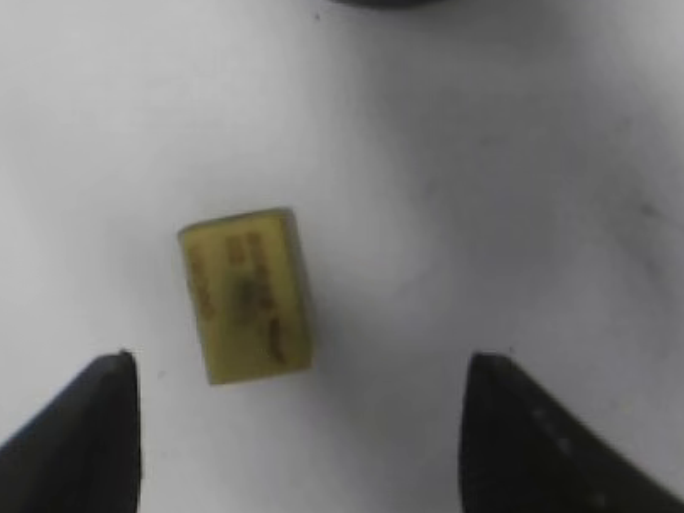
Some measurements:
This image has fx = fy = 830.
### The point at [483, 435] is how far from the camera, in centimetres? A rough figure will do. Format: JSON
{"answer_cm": 11}

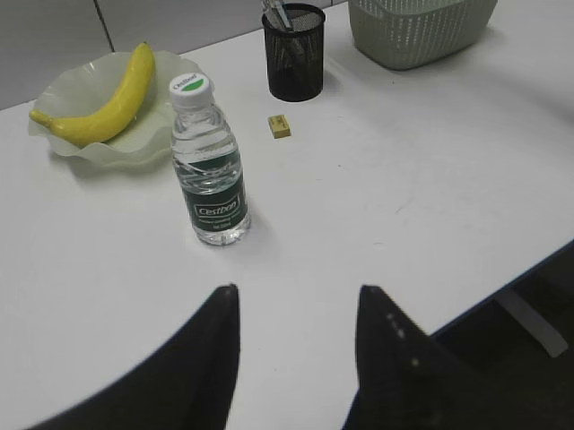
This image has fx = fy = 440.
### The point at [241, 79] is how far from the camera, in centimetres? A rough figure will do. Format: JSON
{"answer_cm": 65}

